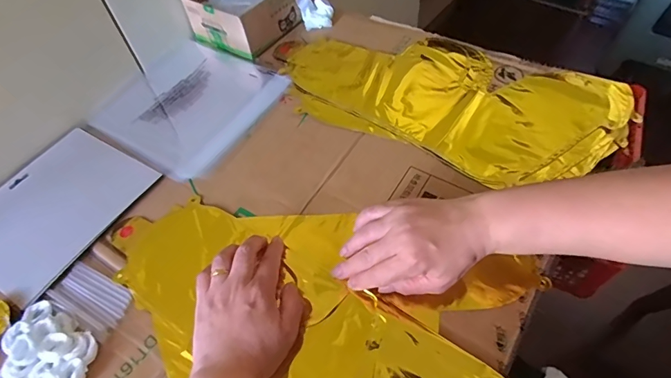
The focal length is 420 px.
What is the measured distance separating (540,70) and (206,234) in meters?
0.48

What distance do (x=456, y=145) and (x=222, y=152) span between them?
11.40 inches

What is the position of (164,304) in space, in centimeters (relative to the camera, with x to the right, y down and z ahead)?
(-16.9, 11.5, 41.3)

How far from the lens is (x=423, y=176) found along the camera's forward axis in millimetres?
482

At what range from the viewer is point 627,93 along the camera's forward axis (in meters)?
0.53

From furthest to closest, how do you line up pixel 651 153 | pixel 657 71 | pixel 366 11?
1. pixel 651 153
2. pixel 657 71
3. pixel 366 11

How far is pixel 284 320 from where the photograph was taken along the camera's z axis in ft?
1.20

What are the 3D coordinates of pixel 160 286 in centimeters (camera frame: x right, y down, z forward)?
(-17.8, 10.0, 42.4)

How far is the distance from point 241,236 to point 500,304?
270 millimetres

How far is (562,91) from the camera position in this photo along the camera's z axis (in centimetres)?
54.0

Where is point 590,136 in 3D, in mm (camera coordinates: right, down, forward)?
(305, -63, 500)

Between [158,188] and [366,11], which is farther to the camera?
[366,11]

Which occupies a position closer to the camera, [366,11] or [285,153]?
[285,153]

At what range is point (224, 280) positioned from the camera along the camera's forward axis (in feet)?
1.25

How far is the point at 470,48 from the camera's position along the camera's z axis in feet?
1.98

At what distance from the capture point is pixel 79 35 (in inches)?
26.17

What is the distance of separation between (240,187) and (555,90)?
42.2 centimetres

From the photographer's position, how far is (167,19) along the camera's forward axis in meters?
0.67

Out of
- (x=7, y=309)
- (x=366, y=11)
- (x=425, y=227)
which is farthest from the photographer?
(x=366, y=11)

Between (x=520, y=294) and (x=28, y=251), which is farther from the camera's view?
(x=28, y=251)

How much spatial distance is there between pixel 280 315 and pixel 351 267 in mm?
79

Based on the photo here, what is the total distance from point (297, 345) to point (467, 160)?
27.9 cm

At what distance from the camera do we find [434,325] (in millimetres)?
382
